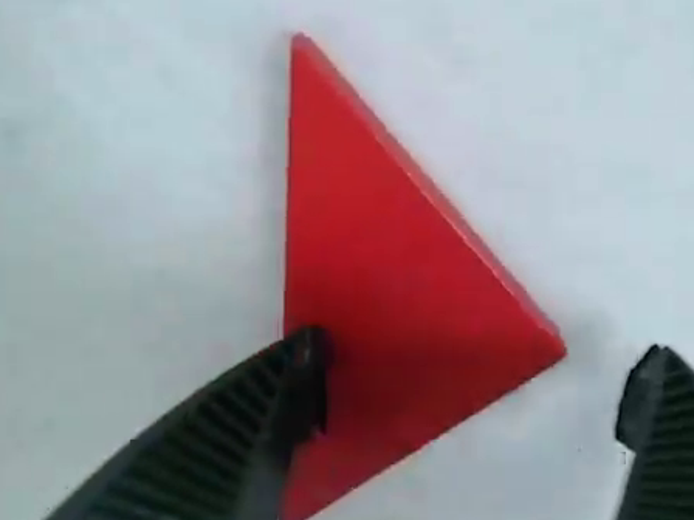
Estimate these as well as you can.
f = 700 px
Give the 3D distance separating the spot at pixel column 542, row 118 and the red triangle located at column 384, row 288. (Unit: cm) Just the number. 3.7
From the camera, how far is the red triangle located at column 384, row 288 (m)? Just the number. 0.116
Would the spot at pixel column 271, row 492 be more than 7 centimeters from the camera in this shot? Yes.
